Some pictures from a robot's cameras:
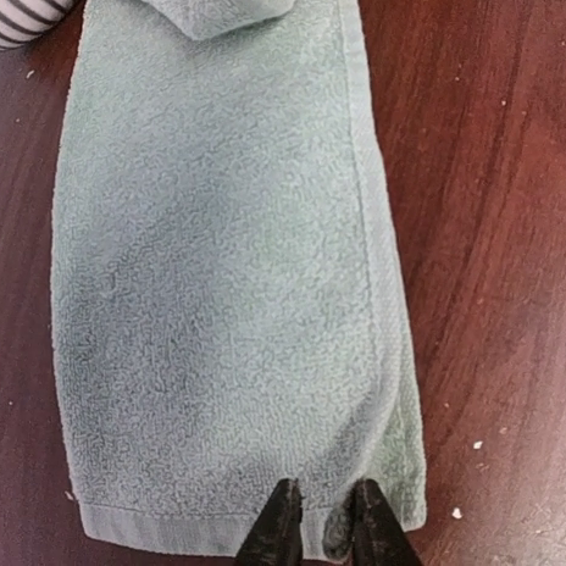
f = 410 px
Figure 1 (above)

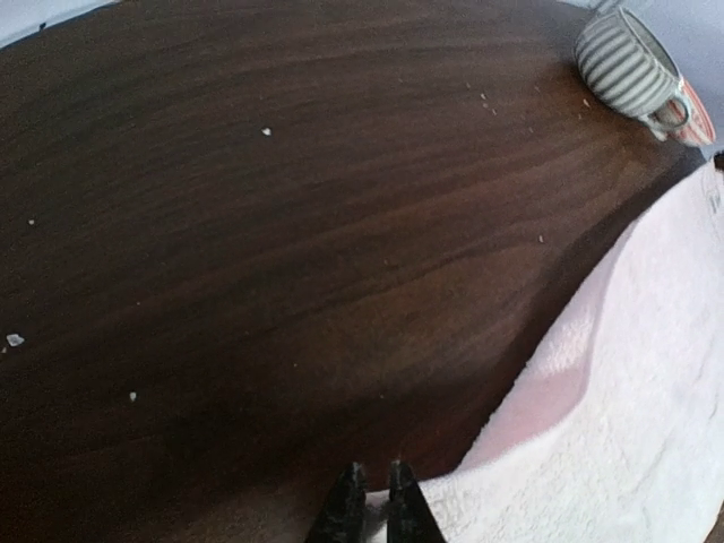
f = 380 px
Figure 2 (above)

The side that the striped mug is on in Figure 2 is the right.
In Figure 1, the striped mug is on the left.
